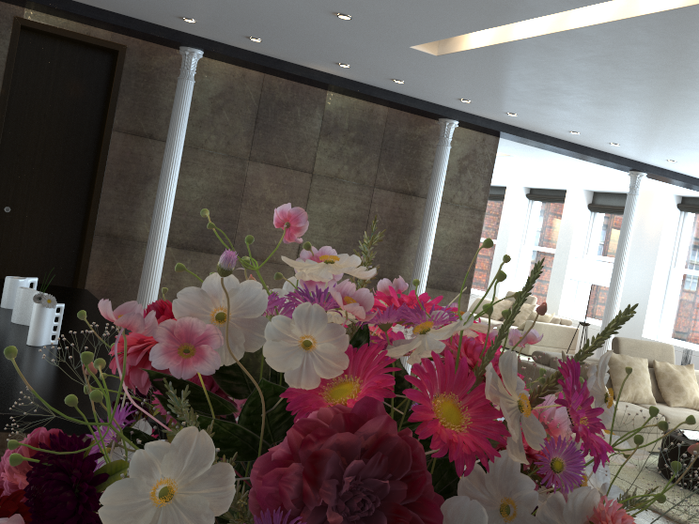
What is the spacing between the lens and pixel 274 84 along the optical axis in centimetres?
857

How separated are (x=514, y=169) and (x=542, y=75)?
7.24 meters

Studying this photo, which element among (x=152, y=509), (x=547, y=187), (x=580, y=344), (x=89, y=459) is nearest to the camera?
(x=152, y=509)

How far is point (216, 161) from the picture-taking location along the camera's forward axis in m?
8.40

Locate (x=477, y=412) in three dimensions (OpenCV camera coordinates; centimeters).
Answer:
(8, 9, 49)

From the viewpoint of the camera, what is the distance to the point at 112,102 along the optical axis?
311 inches

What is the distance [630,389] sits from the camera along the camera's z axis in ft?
24.9

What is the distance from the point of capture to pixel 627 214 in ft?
34.6

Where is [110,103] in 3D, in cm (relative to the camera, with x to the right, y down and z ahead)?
(-224, -149, 789)

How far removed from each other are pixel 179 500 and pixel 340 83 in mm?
8238

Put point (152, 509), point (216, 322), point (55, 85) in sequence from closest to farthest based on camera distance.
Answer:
point (152, 509) → point (216, 322) → point (55, 85)

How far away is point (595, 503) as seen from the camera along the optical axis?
557 millimetres

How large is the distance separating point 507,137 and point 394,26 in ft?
13.0

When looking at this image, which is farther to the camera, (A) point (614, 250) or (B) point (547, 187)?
(B) point (547, 187)

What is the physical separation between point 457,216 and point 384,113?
1518 millimetres

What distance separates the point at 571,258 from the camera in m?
14.9

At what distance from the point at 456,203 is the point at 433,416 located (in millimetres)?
9338

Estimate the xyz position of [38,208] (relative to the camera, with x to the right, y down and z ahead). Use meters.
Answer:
(-2.93, -0.50, 7.95)

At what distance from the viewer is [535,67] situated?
6.44m

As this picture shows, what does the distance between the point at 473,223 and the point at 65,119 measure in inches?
183

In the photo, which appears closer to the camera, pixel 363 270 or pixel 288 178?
pixel 363 270

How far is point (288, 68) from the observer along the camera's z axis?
8167mm

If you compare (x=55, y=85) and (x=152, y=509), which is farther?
(x=55, y=85)
